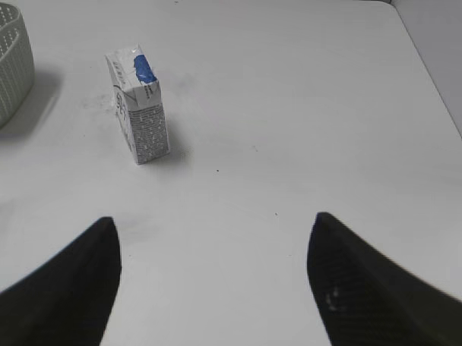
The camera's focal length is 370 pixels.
On which side, left or right, of the fingers is the basket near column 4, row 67?
left
How far forward must the end effector still travel before its fingertips draw level with the basket (centimetres)?
~31.4 cm
